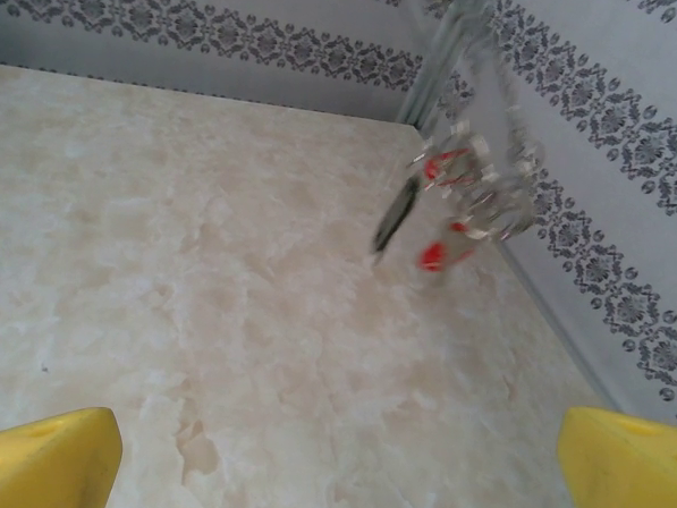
Prompt: Straight-line distance, pixel (169, 319) to pixel (456, 363)? I need it in cm. Roughly is fine. Reply in plain English.
Response: I'd say 28 centimeters.

Prompt: At what distance from the camera does pixel (383, 126) appear? I need it in cm. Roughly is fine. Reply in plain English.
Response: The depth is 78 centimeters.

Prompt: distance camera pixel (169, 319)
I need it in cm. Roughly is fine. Reply in plain English.
Response: 39 centimeters or so.

Prompt: Find the difference in distance from the camera, pixel (649, 132) versus pixel (350, 463). I need it in cm. Roughly is fine. Reply in plain English.
Response: About 14 centimeters further away.

Prompt: please estimate depth for pixel (456, 363)
I need it in cm. Roughly is fine. Reply in plain English.
Response: About 46 centimeters.

